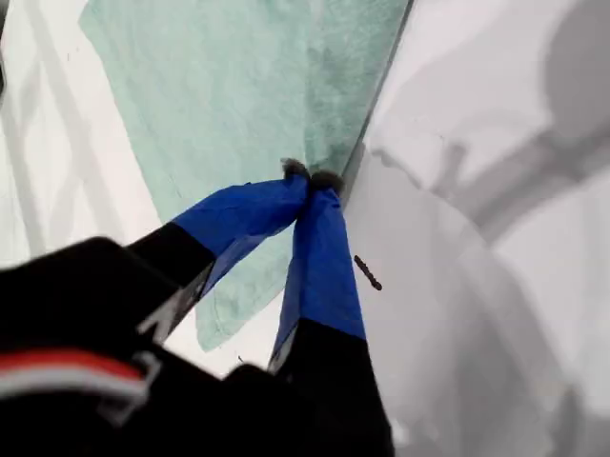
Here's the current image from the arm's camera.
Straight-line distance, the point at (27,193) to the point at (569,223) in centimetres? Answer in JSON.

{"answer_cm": 53}

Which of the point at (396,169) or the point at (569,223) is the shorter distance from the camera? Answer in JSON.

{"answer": "point at (569,223)"}

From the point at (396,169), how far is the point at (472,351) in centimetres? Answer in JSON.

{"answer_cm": 6}

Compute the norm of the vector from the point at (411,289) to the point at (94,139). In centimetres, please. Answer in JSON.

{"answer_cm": 31}

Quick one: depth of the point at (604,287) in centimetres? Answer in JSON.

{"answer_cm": 12}

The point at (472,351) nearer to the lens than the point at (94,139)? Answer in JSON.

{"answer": true}

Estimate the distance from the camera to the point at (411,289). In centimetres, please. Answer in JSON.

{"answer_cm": 15}

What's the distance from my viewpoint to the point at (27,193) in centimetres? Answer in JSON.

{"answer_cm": 51}

